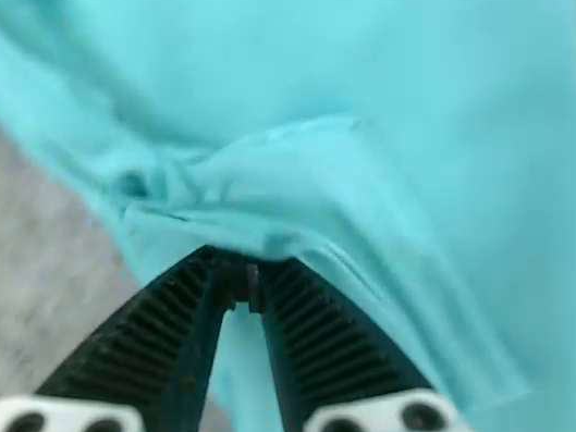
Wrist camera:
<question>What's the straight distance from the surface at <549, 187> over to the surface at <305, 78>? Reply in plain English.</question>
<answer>I get 7.2 centimeters.</answer>
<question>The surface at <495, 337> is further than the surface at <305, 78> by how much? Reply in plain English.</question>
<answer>Roughly 3.5 centimeters farther from the camera.</answer>
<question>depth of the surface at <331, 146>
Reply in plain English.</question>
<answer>Roughly 13.1 centimeters from the viewpoint.</answer>
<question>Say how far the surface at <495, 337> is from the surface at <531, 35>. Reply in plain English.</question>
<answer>Roughly 9.0 centimeters in a straight line.</answer>
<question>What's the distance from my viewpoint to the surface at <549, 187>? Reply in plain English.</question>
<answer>Close to 13.8 centimeters.</answer>
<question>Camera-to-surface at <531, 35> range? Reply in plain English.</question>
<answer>I'd say 11.9 centimeters.</answer>
